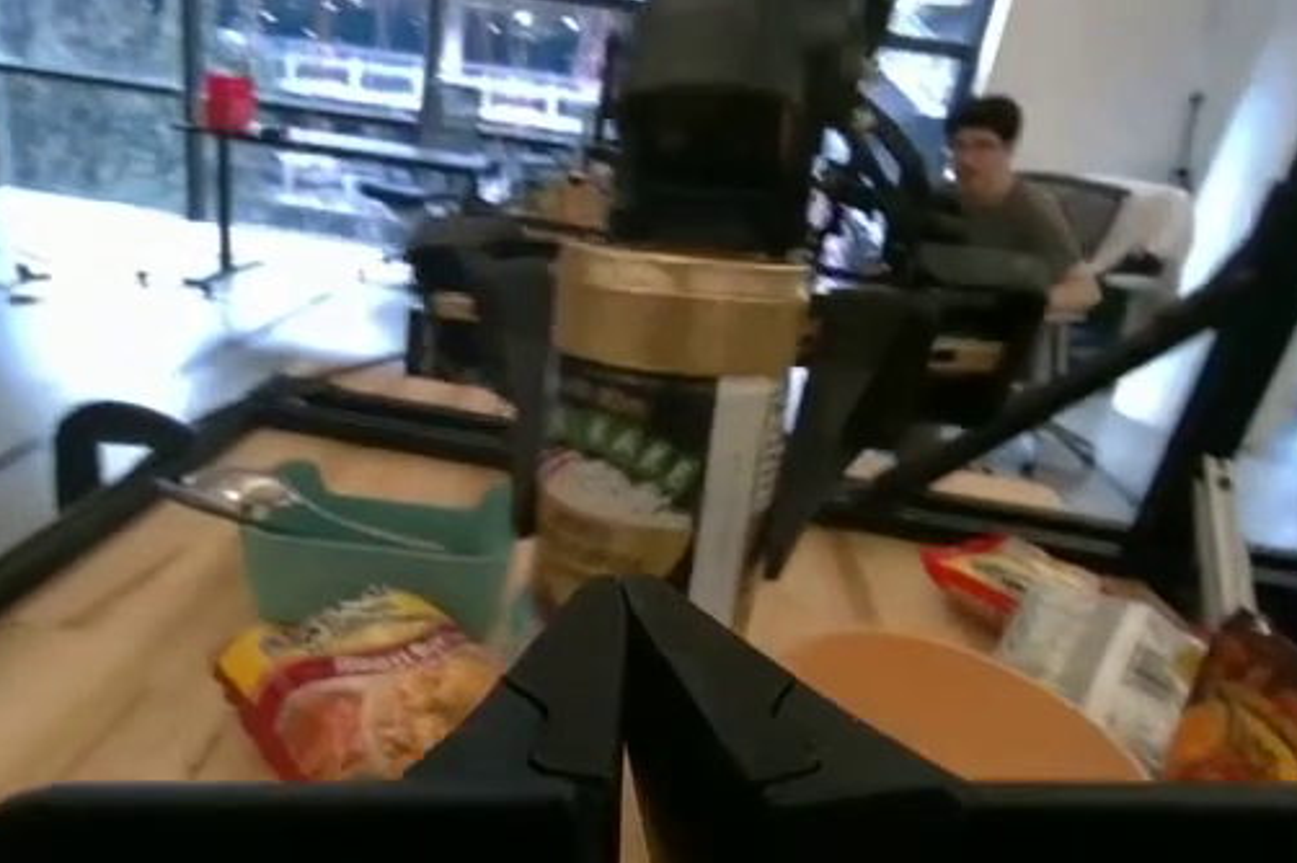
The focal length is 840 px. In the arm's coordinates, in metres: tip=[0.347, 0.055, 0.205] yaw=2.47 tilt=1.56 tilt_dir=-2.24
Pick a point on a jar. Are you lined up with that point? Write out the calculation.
Jar: at (680, 419)
Spot straight below the gripper: below the image
Gap right in the image ≈ 0.017 m
Gap up in the image ≈ 0.080 m
Image right, in the arm's axes = (cos(yaw), sin(yaw)) = (cos(2.47), sin(2.47)) = (-0.783, 0.622)
Image up, in the arm's axes = (-sin(yaw), cos(yaw)) = (-0.622, -0.783)
Move = gap right · image right + gap up · image up = 0.017 · (-0.783, 0.622) + 0.080 · (-0.622, -0.783) = (-0.063, -0.052) m
New position = tip + move = (0.347, 0.055) + (-0.063, -0.052) = (0.284, 0.003) m
Length of the move = √((-0.063)² + (-0.052)²) = 0.082 m
Lined up (within 0.02 m)? 0.082 ≥ 0.02, so no
